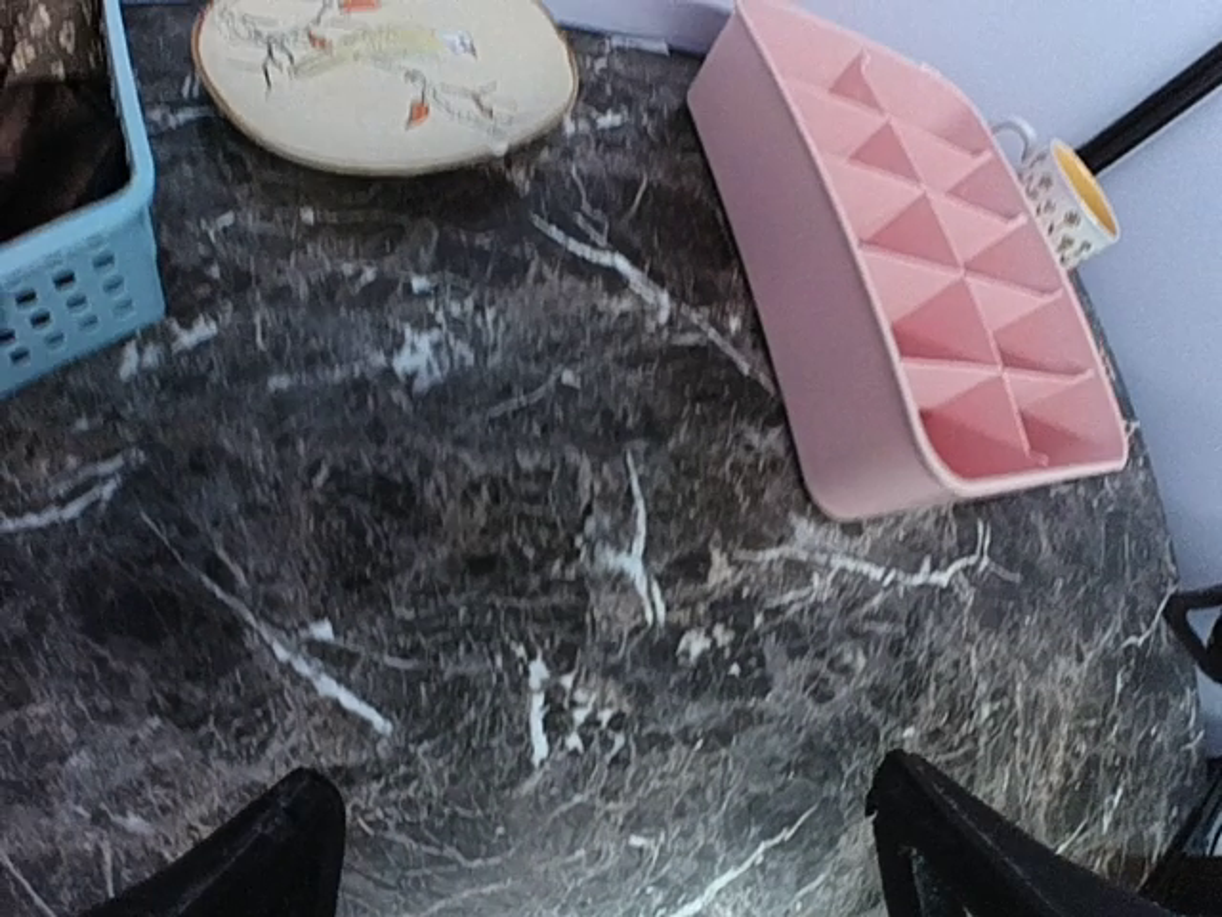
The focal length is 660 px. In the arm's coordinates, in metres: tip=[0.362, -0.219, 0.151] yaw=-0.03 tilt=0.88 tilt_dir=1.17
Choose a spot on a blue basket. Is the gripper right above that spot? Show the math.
Blue basket: pixel (81, 287)
Where the gripper would land: (452, 754)
Offset right in the picture ~ -0.146 m
Offset up in the picture ~ 0.131 m
Picture right, in the arm's axes = (cos(yaw), sin(yaw)) = (cos(-0.03), sin(-0.03)) = (1.000, -0.030)
Picture up, in the arm's axes = (-sin(yaw), cos(yaw)) = (0.030, 1.000)
Move = offset right * picture right + offset up * picture up = -0.146 * (1.000, -0.030) + 0.131 * (0.030, 1.000) = (-0.142, 0.135) m
Goal = tip + move = (0.362, -0.219) + (-0.142, 0.135) = (0.220, -0.084) m
Distance to move = sqrt((-0.142)**2 + 0.135**2) = 0.196 m
Lined up (within 0.02 m)? 0.196 >= 0.02, so no
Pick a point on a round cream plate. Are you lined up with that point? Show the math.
Round cream plate: pixel (382, 77)
Where the gripper would land: (452, 754)
Offset right in the picture ~ -0.067 m
Offset up in the picture ~ 0.299 m
Picture right, in the arm's axes = (cos(yaw), sin(yaw)) = (cos(-0.03), sin(-0.03)) = (1.000, -0.030)
Picture up, in the arm's axes = (-sin(yaw), cos(yaw)) = (0.030, 1.000)
Move = offset right * picture right + offset up * picture up = -0.067 * (1.000, -0.030) + 0.299 * (0.030, 1.000) = (-0.058, 0.301) m
Goal = tip + move = (0.362, -0.219) + (-0.058, 0.301) = (0.304, 0.082) m
Distance to move = sqrt((-0.058)**2 + 0.301**2) = 0.307 m
Lined up (within 0.02 m)? 0.307 >= 0.02, so no
